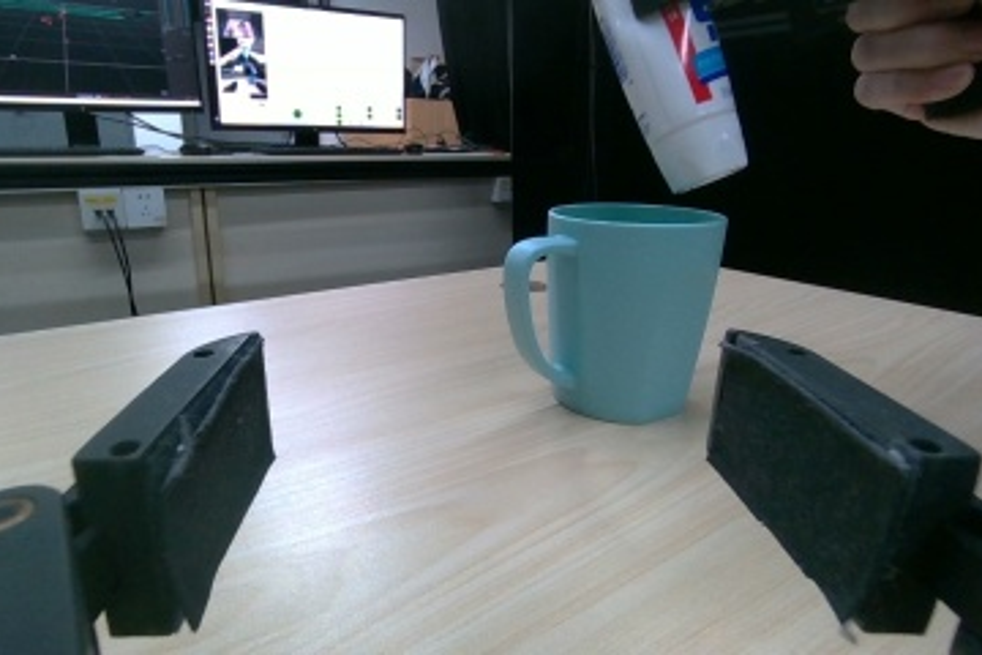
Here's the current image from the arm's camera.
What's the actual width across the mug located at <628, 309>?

10.1 centimetres

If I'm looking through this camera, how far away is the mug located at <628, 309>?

27.4 centimetres

